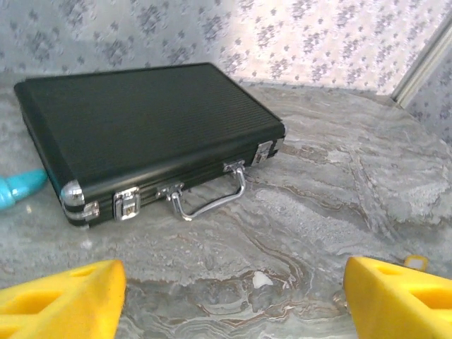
**Question:** Quick check: width of the closed black case? Use cm. No need to be exact. Tell me briefly.
**Answer:** 30 cm

**Question:** Find the distance between the closed black case and the camera. Use cm. No need to be exact. Tell me briefly.
**Answer:** I'd estimate 32 cm.

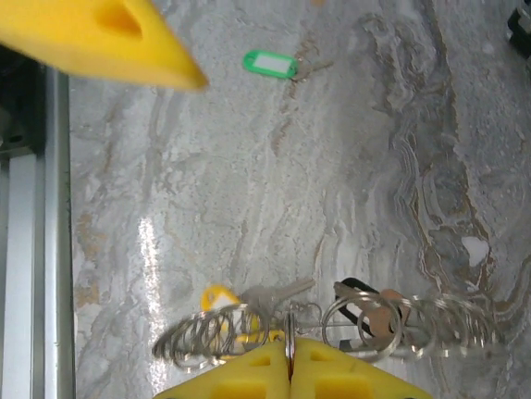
**Question:** Find the distance between the yellow-headed key seen at (216, 298) and the camera. Use cm. No need to be exact. Tell me briefly.
**Answer:** I'd estimate 25 cm.

